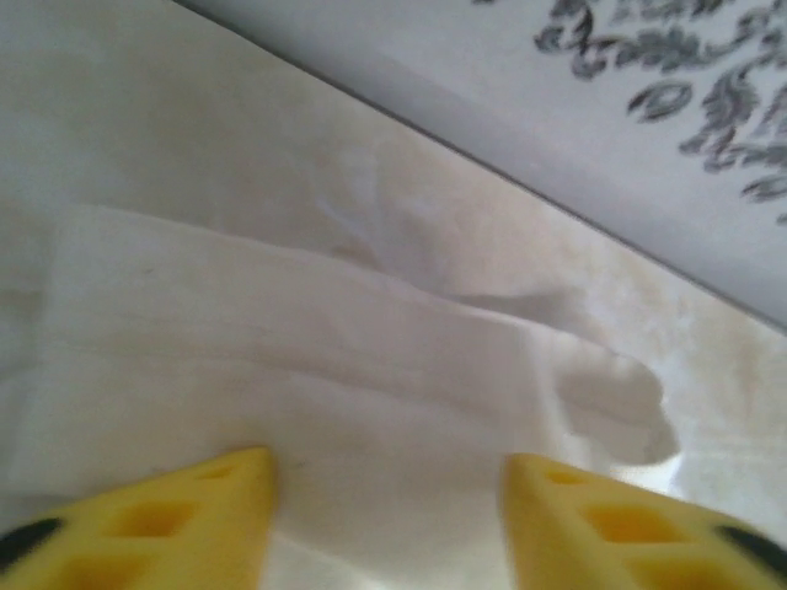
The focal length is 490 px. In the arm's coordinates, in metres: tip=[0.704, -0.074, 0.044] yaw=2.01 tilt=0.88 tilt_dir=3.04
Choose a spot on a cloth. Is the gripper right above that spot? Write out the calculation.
Cloth: pixel (192, 344)
Going straight down, the gripper lands at: (350, 469)
Offset right in the picture ≈ -0.036 m
Offset up in the picture ≈ 0.025 m
Picture right, in the arm's axes = (cos(yaw), sin(yaw)) = (cos(2.01), sin(2.01)) = (-0.425, 0.905)
Picture up, in the arm's axes = (-sin(yaw), cos(yaw)) = (-0.905, -0.425)
Move = offset right · picture right + offset up · picture up = -0.036 · (-0.425, 0.905) + 0.025 · (-0.905, -0.425) = (-0.007, -0.043) m
Goal = tip + move = (0.704, -0.074) + (-0.007, -0.043) = (0.697, -0.117) m
Distance to move = √((-0.007)² + (-0.043)²) = 0.044 m
Lined up (within 0.02 m)? 0.044 ≥ 0.02, so no
